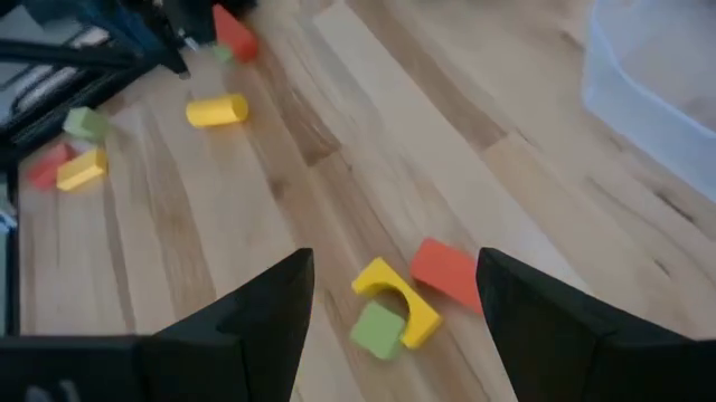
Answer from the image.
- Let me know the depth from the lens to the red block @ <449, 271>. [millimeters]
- 250 mm
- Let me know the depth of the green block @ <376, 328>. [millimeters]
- 249 mm
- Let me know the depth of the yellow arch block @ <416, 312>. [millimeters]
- 246 mm
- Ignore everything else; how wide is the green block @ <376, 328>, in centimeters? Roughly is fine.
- 3 cm
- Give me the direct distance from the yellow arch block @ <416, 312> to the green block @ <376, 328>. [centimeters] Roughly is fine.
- 3 cm
